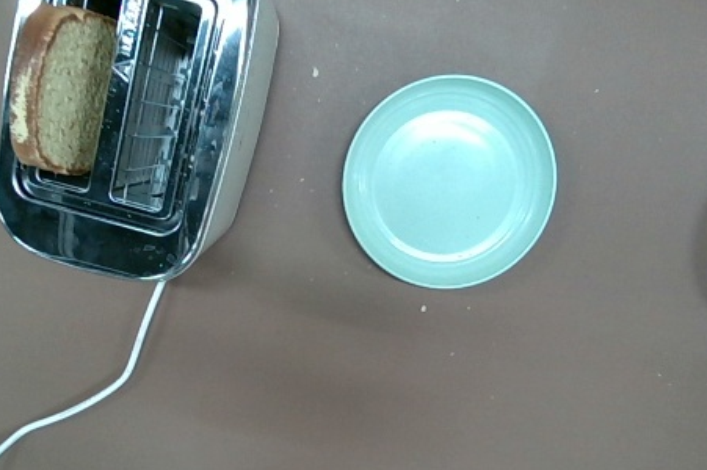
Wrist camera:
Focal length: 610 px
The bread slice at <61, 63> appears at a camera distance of 14.5 inches.
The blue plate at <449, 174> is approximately 7.8 inches in width.
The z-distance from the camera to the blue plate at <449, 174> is 22.8 inches.
